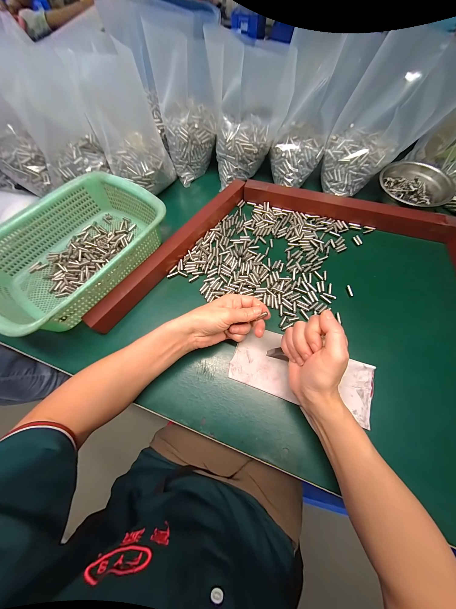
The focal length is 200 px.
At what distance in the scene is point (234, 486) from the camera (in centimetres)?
34.7

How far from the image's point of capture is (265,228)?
15.81 inches

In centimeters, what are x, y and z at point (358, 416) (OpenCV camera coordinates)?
(17.1, 14.7, 25.6)

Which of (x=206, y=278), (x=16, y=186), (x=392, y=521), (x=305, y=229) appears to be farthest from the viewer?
(x=16, y=186)

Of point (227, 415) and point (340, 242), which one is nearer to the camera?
point (227, 415)

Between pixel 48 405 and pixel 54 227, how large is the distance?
0.327 meters

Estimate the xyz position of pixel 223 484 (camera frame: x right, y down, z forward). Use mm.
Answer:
(-8, 312, 339)

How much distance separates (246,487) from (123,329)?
0.359m

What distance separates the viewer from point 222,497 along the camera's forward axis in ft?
1.054

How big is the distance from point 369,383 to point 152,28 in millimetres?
646

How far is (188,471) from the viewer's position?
335mm

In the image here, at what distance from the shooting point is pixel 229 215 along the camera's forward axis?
422 mm

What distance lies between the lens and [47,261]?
371 mm

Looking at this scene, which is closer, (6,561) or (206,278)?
(6,561)

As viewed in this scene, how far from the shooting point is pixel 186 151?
0.426 m

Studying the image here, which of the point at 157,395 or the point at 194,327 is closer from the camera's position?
the point at 194,327

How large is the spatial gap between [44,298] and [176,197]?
1.172ft

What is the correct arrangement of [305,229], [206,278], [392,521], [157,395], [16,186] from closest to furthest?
[392,521], [157,395], [206,278], [305,229], [16,186]

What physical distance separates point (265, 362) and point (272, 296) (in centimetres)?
11.2

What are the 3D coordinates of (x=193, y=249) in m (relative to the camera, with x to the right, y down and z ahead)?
(-0.067, -0.108, 0.383)

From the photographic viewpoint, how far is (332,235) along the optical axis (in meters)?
0.388

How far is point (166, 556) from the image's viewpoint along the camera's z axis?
0.173 metres

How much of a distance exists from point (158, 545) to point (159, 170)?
54.4 cm
